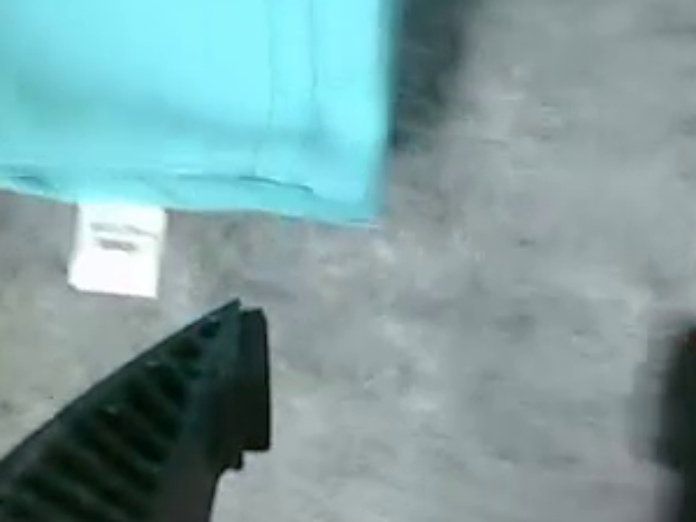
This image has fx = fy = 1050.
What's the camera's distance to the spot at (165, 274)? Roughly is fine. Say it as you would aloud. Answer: eight inches
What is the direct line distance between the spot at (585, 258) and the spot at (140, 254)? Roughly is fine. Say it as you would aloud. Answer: three inches
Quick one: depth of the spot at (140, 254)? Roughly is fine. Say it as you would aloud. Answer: eight inches
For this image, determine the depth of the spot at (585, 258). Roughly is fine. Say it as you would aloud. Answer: eight inches
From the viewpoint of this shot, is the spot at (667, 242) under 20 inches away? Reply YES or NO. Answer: YES
